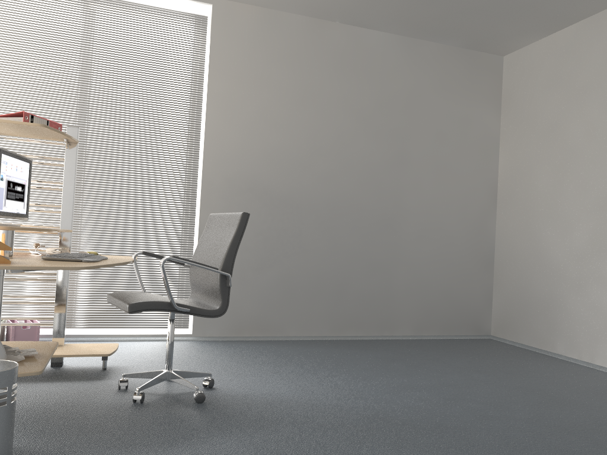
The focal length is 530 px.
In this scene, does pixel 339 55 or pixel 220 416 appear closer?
pixel 220 416

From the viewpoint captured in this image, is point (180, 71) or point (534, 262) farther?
point (534, 262)

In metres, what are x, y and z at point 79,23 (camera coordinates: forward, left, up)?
(4.31, 1.84, 1.67)

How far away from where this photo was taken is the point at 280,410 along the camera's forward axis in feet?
9.08

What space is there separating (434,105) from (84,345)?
153 inches

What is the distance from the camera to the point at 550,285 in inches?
189

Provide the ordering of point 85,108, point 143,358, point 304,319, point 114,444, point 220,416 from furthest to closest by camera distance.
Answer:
point 304,319
point 85,108
point 143,358
point 220,416
point 114,444

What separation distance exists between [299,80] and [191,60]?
38.7 inches

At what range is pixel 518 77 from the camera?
536 cm

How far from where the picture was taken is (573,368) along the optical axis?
4242mm

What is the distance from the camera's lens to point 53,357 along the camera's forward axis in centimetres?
338

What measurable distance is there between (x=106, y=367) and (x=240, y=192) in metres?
1.90

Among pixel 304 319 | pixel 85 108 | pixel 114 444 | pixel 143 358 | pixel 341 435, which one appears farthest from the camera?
pixel 304 319

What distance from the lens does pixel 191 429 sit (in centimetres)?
243

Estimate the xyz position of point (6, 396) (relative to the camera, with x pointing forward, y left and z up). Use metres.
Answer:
(2.05, 1.16, -0.66)

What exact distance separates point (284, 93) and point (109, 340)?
261cm

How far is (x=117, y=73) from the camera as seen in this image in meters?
4.40

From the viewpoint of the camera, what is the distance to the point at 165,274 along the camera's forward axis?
2.69 metres

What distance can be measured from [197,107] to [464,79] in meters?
2.77

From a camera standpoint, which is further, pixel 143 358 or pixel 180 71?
pixel 180 71

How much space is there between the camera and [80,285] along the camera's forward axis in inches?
169

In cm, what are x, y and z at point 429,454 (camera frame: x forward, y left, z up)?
(229, -55, -99)

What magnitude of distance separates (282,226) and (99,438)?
277 centimetres
